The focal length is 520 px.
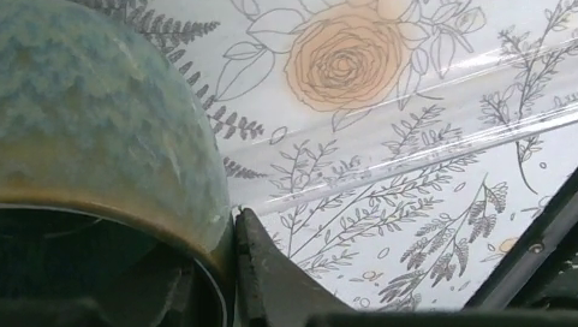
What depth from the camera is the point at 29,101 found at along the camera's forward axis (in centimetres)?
8.6

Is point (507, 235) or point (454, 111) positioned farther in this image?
point (507, 235)

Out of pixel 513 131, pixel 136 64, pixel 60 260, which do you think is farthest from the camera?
pixel 513 131

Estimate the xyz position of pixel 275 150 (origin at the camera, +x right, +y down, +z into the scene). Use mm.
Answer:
(-6, -5, 195)

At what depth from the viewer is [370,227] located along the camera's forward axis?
0.234 m

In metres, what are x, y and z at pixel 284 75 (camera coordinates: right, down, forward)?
(-0.002, -0.030, 0.174)

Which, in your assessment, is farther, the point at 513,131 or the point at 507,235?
the point at 507,235

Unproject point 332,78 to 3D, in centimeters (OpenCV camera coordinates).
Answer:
(1.4, -2.9, 17.8)

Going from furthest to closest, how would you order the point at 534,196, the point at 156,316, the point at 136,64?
1. the point at 534,196
2. the point at 136,64
3. the point at 156,316

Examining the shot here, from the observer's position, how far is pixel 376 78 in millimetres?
181

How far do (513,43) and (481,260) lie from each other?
12.0 cm

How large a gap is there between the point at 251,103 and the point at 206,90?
1.7 cm

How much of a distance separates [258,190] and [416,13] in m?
0.088

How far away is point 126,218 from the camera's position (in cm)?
8.8

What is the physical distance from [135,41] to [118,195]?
0.044 metres

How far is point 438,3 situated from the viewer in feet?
0.546

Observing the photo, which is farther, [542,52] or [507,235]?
[507,235]

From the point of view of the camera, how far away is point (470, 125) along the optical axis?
0.202m

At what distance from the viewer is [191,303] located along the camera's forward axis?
0.100 m

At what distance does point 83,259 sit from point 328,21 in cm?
11.1

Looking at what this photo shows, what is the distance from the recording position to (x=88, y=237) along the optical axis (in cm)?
17.1

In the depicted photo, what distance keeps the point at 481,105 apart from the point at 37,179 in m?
0.162

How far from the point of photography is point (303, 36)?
166 millimetres
